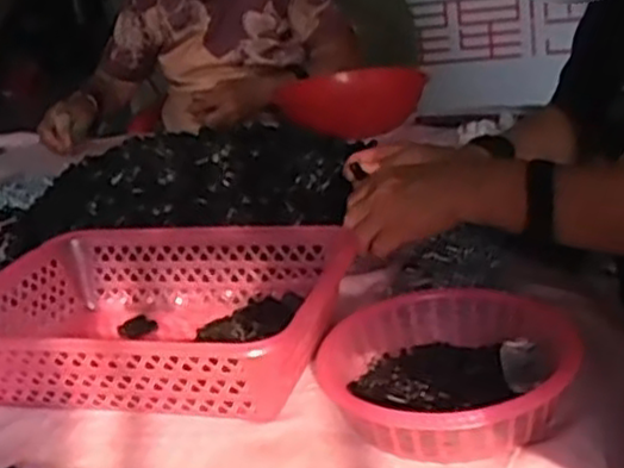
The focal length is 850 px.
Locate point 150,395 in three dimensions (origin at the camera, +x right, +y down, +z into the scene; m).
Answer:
(-0.114, 0.115, 0.604)

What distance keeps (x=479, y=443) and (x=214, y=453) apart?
0.178 metres

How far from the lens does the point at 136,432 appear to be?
23.95 inches

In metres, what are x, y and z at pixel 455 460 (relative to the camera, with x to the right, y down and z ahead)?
(0.088, 0.138, 0.520)

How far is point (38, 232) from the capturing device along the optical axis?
3.072 ft

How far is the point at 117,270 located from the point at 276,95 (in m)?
0.659

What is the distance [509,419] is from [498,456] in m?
0.037

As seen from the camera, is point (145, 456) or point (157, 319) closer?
point (145, 456)

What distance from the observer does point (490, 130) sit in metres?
1.115

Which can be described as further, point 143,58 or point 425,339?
point 143,58

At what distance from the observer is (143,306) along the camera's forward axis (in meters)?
0.780

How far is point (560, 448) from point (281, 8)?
3.420 feet

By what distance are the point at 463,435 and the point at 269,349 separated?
13.5cm

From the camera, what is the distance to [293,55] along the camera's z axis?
142.9 cm

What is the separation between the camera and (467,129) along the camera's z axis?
3.741ft

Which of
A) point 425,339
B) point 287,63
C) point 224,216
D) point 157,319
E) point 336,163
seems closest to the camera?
point 425,339

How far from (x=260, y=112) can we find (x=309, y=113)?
86mm

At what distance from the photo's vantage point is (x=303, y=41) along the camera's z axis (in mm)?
1443

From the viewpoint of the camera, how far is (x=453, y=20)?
2138 millimetres

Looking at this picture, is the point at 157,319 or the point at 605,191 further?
the point at 157,319

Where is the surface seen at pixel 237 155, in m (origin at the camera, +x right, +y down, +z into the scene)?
(-0.084, -0.088, 0.953)

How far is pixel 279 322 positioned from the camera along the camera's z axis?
0.675 metres

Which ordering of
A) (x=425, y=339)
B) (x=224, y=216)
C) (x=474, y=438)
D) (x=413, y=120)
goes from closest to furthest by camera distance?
(x=474, y=438), (x=425, y=339), (x=224, y=216), (x=413, y=120)
